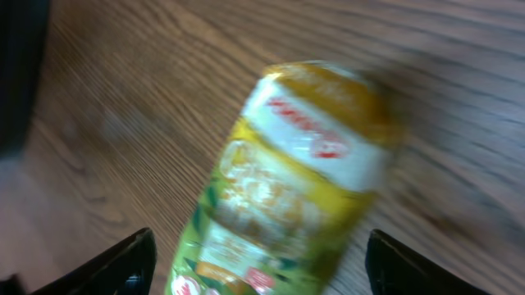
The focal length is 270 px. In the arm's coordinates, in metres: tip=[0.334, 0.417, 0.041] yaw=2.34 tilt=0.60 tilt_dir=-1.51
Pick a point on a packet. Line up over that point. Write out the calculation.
Packet: at (289, 196)
Spot straight below the gripper: (265, 239)
Error right in the picture ≈ 0.009 m
Error up in the picture ≈ 0.018 m
Picture right, in the arm's axes = (cos(yaw), sin(yaw)) = (cos(2.34), sin(2.34)) = (-0.696, 0.718)
Picture up, in the arm's axes = (-sin(yaw), cos(yaw)) = (-0.718, -0.696)
Move = error right * picture right + error up * picture up = 0.009 * (-0.696, 0.718) + 0.018 * (-0.718, -0.696) = (-0.019, -0.006) m
Target = tip + move = (0.334, 0.417) + (-0.019, -0.006) = (0.315, 0.411) m
Length of the move = sqrt((-0.019)^2 + (-0.006)^2) = 0.01992 m
Lined up before the move (within 0.02 m)? 0.01992 < 0.02, so yes
